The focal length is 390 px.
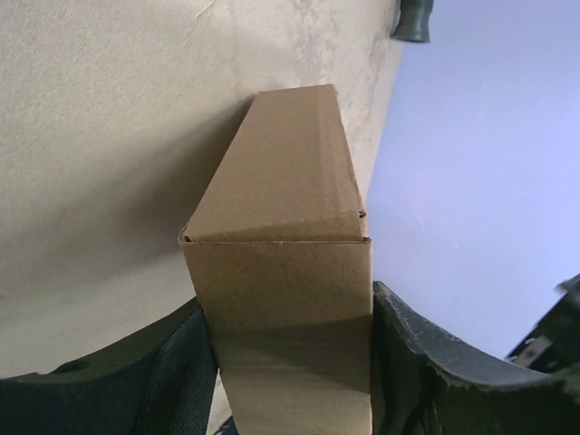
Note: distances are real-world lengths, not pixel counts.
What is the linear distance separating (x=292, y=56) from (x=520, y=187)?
504 mm

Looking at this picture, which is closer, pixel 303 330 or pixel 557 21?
pixel 303 330

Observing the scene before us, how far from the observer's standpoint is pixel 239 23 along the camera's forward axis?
0.748 ft

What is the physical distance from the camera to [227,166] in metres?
0.141

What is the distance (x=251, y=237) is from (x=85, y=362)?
1.75 inches

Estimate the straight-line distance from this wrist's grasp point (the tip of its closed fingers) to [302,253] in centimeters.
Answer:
5.0

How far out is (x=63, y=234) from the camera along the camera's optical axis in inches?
6.36

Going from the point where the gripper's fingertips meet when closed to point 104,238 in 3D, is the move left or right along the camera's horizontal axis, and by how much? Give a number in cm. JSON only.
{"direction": "left", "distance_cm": 8.7}

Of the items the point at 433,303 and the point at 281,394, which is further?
the point at 433,303

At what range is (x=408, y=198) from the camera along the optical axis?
688 millimetres

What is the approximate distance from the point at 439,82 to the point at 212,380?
0.671 metres

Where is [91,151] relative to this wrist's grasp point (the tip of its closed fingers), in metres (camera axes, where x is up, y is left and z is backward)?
(0.052, 0.084, -0.015)

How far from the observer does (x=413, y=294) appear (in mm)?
692

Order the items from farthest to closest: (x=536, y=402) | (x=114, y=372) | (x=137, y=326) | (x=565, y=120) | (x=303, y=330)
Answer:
(x=565, y=120) > (x=137, y=326) > (x=303, y=330) > (x=114, y=372) > (x=536, y=402)

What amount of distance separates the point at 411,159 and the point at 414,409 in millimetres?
655

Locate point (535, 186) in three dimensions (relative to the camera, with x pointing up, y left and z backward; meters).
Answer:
(0.052, -0.404, -0.607)

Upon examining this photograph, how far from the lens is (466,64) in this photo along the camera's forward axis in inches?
25.23

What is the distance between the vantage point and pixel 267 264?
10.4cm

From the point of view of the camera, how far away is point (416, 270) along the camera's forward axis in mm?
688

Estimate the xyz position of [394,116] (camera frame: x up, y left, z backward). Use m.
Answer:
(0.182, -0.190, -0.690)

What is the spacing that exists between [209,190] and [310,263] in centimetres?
4.3

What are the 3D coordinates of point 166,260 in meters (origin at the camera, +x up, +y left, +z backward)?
(-0.024, 0.069, -0.225)

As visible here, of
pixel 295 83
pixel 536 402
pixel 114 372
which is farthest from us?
pixel 295 83

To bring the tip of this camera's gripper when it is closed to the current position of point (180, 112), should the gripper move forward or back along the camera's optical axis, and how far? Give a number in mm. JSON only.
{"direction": "forward", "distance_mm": 56}

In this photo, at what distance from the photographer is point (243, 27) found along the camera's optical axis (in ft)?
0.759

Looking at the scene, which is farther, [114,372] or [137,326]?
[137,326]

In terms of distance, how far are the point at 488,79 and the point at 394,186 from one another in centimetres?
23.7
